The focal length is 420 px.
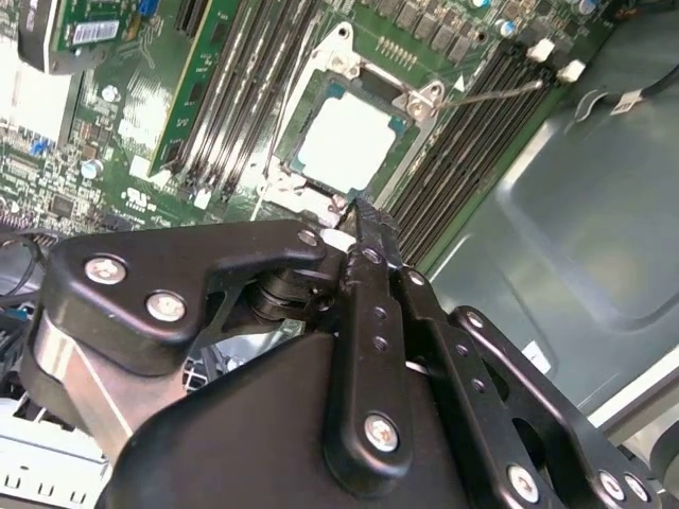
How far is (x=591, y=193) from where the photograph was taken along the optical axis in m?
0.186

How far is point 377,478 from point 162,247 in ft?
0.185

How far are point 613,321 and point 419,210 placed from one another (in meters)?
0.128

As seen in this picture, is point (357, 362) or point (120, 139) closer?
point (357, 362)

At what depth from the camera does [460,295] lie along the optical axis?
0.241 meters

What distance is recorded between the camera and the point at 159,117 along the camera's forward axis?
22.4cm

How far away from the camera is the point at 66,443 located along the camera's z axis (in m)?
0.241

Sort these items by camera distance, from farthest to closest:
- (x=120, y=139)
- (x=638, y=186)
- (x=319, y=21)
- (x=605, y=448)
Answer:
(x=120, y=139) → (x=319, y=21) → (x=638, y=186) → (x=605, y=448)

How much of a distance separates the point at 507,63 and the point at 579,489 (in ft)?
0.654

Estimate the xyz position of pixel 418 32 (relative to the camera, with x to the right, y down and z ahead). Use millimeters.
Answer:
(39, -106, 200)

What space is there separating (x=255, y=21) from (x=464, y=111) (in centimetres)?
11.7

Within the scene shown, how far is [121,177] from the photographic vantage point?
9.49 inches

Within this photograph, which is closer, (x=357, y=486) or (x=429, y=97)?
(x=357, y=486)

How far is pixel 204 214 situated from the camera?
255 millimetres

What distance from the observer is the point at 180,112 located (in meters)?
0.200

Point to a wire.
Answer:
(499,94)

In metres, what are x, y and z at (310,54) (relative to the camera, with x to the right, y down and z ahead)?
(-0.014, -0.099, 0.210)

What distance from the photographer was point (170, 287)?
7.3cm
